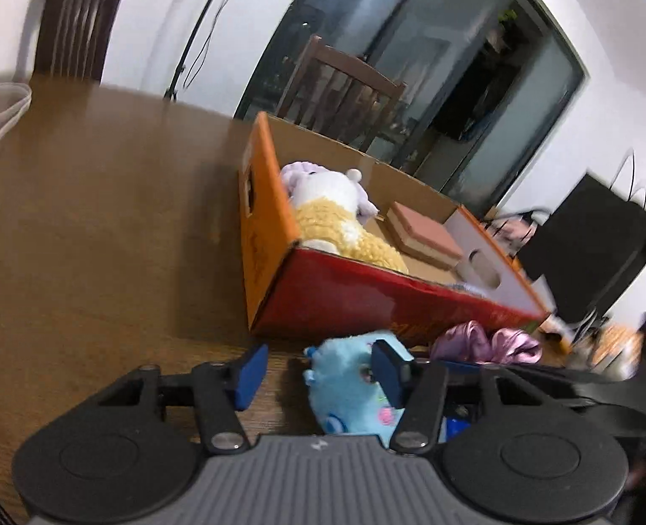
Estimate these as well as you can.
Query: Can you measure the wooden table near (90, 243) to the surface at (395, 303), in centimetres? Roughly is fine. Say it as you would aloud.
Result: Twenty centimetres.
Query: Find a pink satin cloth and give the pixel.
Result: (483, 342)
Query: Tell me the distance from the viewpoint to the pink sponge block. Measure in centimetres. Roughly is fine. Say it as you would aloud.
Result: Thirty-six centimetres.
